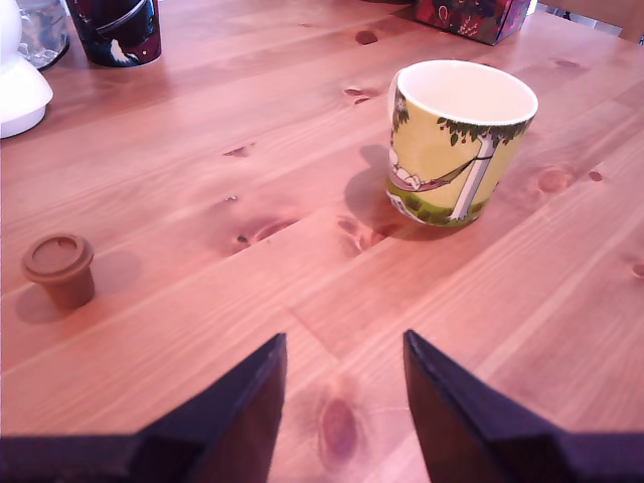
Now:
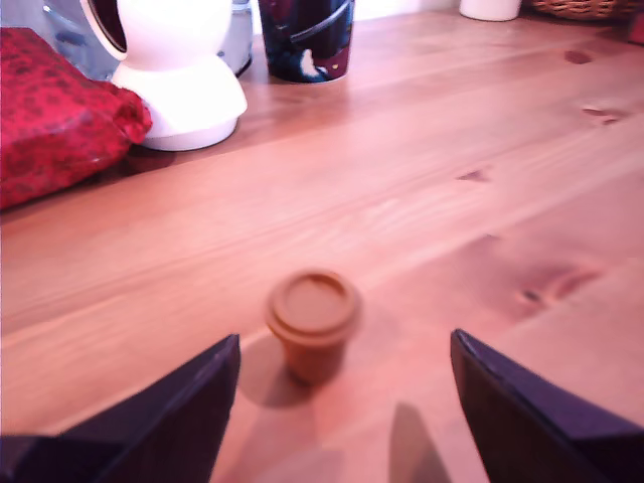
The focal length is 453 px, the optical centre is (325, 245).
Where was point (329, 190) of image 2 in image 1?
[117, 168]
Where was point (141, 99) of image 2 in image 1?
out of view
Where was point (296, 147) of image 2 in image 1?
[98, 131]
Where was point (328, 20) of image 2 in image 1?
[129, 14]
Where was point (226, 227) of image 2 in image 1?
[25, 204]
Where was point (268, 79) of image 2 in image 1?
[86, 64]
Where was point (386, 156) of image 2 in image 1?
[173, 136]
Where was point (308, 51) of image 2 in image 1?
[115, 41]
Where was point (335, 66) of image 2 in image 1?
[144, 52]
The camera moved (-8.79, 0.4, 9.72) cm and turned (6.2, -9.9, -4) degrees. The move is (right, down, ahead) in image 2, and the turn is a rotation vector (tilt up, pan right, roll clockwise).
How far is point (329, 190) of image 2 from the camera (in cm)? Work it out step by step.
Same point in image 1: (117, 168)
Lens distortion: small
Corrected for the turn = (117, 168) rotated by (-6.2, 9.9, 4) degrees = (211, 210)
Parallax in x = 211 - 329 = -118 px
Pixels from centre = 211 - 325 = -114 px
Depth = (focal length * move right - pixels from centre * move ahead) / parallax = (453 * (-8.79) - (-114) * 9.72) / (-118) = (-3981.87 - (-1108.08)) / (-118) = -2873.79 / (-118) = 24.4 cm
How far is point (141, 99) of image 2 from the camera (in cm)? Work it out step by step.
Same point in image 1: out of view, so can't triangulate
Depth by eye: about 25.0 cm
